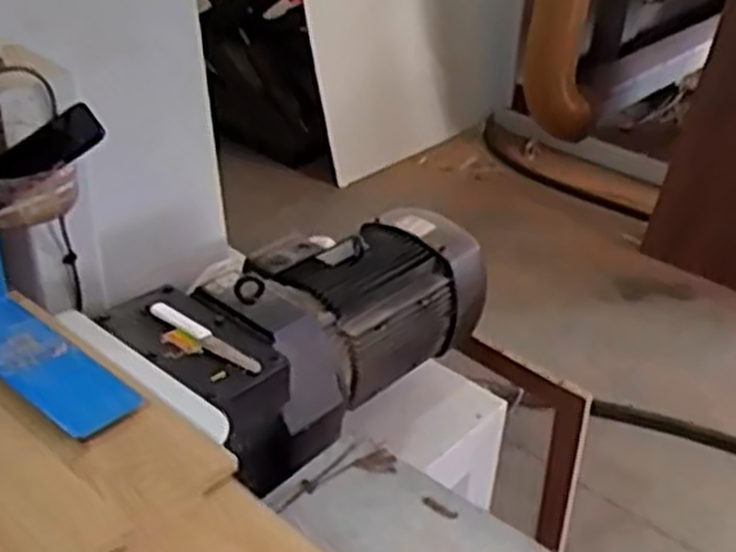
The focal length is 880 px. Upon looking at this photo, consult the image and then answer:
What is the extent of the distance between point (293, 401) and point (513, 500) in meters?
1.041

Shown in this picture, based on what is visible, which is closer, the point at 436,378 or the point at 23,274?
the point at 23,274

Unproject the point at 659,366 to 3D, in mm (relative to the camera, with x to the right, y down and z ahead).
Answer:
(809, 251, 2416)

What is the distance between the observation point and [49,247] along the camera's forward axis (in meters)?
1.179

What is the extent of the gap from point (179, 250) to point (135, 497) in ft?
2.859

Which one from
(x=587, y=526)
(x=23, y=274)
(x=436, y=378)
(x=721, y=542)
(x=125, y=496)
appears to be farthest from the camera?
(x=721, y=542)

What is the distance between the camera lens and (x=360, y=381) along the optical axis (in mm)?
1245

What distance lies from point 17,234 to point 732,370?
199.2 cm

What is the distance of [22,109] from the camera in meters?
1.065

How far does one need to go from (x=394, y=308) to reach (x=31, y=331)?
1.604 feet

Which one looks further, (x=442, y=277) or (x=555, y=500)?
(x=555, y=500)

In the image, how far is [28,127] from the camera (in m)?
1.063

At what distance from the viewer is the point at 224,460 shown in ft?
2.851

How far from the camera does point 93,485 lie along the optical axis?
32.78 inches

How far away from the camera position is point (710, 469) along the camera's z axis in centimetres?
208.0

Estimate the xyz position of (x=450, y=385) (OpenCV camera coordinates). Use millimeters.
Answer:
(135, 181, 1448)

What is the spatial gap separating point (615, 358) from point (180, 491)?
1.800m

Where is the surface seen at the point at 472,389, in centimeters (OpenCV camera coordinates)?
(17.0, 18.6, 144.0)

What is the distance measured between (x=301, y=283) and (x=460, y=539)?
0.476 m

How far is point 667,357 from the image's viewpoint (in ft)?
7.997

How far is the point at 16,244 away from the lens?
43.28 inches

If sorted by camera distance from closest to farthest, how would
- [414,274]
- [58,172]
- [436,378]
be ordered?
[58,172], [414,274], [436,378]

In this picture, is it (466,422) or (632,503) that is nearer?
(466,422)
